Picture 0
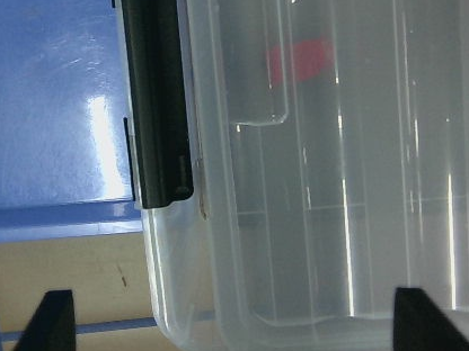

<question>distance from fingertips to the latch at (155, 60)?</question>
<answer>Straight-line range from the fingertips to the latch at (155, 60): 17.7 centimetres.</answer>
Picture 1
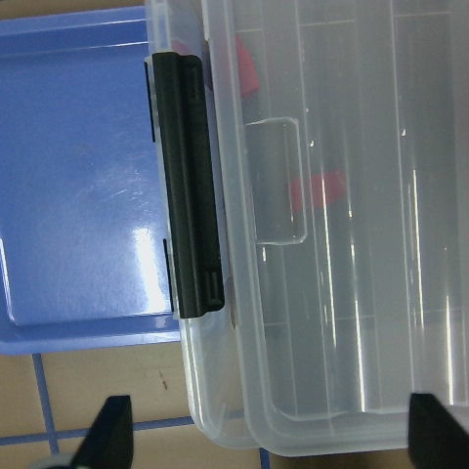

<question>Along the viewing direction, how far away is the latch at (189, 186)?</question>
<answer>The range from the camera to the latch at (189, 186) is 30.6 centimetres.</answer>
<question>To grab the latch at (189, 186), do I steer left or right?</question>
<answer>To center on the latch at (189, 186), the arm must translate left.</answer>
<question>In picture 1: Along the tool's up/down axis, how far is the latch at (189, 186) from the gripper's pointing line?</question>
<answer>In the wrist camera image, the vertical offset of the latch at (189, 186) from the gripper's pointing line is 7.6 centimetres up.</answer>
